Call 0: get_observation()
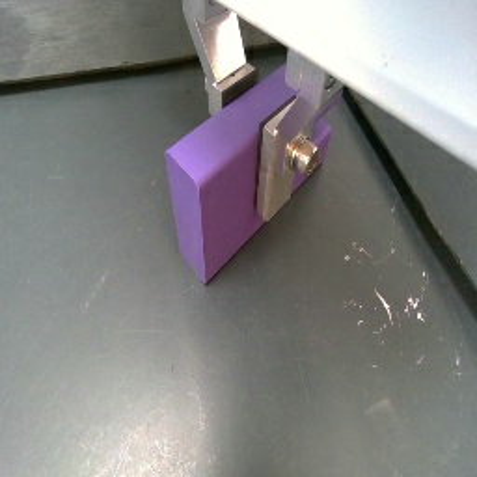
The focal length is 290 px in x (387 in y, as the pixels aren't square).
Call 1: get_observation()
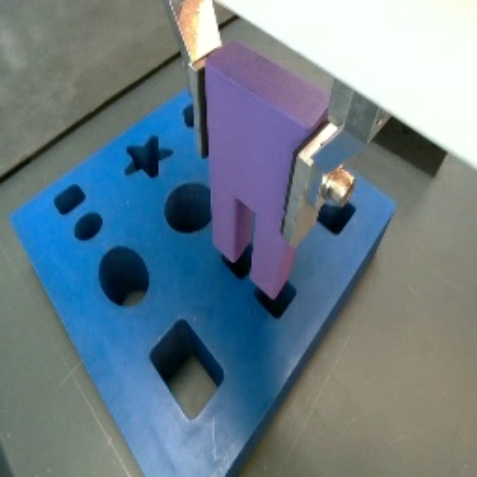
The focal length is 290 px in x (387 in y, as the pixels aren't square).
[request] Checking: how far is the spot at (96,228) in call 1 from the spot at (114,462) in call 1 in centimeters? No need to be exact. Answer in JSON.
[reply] {"value_cm": 14}
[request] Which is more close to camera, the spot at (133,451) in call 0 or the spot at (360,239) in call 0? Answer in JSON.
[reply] {"value": "spot at (133,451) in call 0"}
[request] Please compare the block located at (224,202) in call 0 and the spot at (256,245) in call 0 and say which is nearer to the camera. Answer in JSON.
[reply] {"value": "block located at (224,202) in call 0"}
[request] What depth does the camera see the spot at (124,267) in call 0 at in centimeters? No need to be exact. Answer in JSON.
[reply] {"value_cm": 15}
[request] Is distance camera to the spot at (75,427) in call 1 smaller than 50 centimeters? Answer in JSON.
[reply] {"value": true}
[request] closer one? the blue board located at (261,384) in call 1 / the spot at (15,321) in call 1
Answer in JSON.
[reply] {"value": "blue board located at (261,384) in call 1"}
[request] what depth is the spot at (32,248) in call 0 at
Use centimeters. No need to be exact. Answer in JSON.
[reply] {"value_cm": 15}
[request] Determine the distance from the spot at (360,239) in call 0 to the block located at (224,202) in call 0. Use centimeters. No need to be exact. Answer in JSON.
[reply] {"value_cm": 8}
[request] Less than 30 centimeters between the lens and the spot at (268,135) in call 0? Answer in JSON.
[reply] {"value": true}
